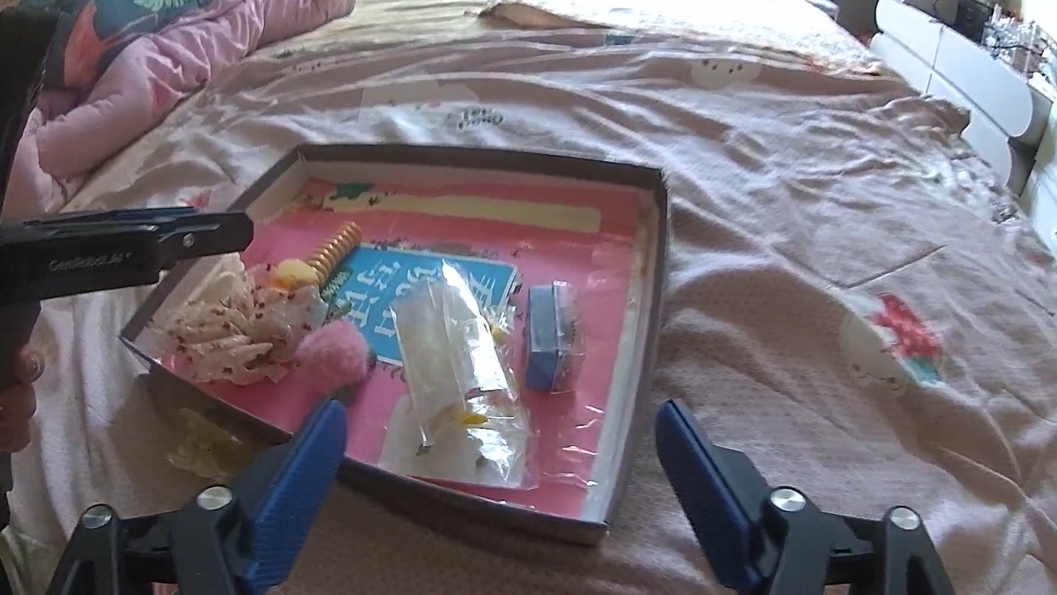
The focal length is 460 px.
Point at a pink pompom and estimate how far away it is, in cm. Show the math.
Position in the image: (332, 355)
Edges: (320, 329), (348, 385)
Apparent span = √((348 − 320)² + (385 − 329)²) = 63 px
True span ≈ 3.0 cm
Distance from the camera = focal length × true span / apparent span = 460 × 3.0 / 63 = 21.9 cm
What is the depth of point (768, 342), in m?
0.211
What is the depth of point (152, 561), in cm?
5.2
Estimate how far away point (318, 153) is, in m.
0.362
